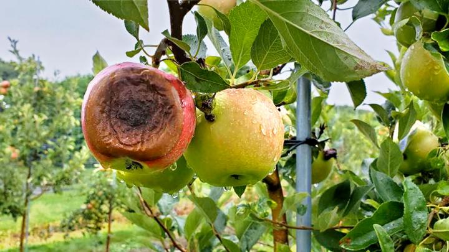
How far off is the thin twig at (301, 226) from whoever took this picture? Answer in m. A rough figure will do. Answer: The depth is 0.92 meters.
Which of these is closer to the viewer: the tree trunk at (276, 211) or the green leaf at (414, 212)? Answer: The green leaf is closer.
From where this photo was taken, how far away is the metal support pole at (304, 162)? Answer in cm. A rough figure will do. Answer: 91 centimeters.
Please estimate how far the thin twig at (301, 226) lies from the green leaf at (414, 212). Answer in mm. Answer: 237 millimeters
